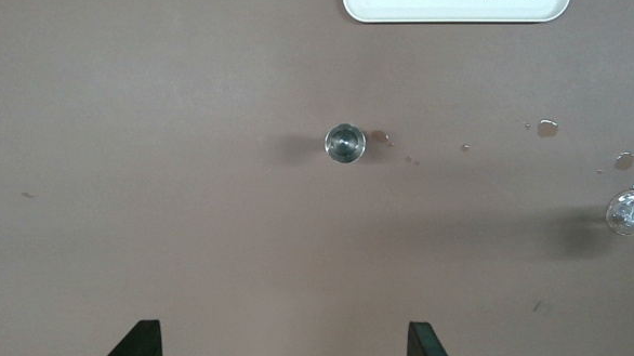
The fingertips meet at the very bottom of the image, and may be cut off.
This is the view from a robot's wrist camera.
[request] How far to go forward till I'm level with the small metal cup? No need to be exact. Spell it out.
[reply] Forty-two centimetres
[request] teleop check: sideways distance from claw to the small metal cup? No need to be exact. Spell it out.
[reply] Six centimetres right
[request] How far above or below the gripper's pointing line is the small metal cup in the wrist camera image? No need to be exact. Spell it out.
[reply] Nine centimetres up
